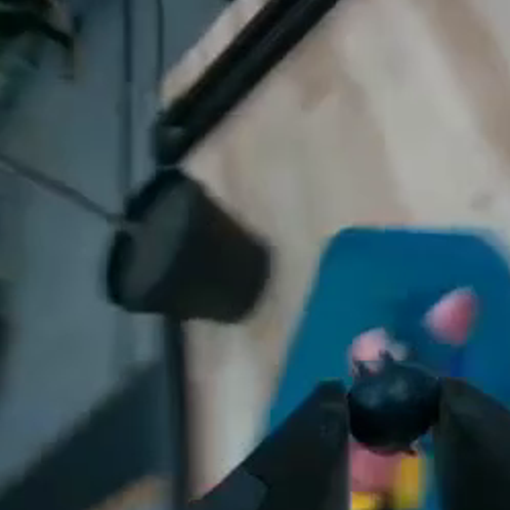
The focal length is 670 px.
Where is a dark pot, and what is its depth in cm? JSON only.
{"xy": [189, 259], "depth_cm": 49.4}
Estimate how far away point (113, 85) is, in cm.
384.5
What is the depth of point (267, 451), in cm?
7.8
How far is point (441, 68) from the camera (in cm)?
51.3
